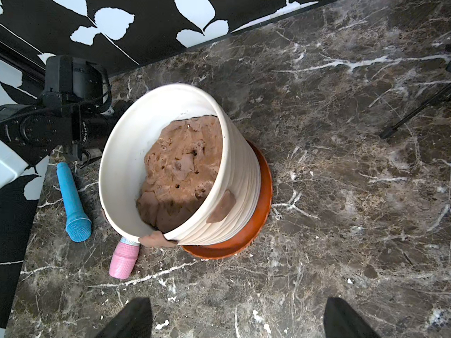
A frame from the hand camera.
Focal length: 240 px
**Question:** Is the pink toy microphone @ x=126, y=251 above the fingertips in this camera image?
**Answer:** yes

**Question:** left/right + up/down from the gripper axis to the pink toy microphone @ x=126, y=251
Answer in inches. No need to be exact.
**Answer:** 8 inches left and 9 inches down

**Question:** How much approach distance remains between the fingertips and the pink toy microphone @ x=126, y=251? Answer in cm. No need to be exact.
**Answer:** 27 centimeters

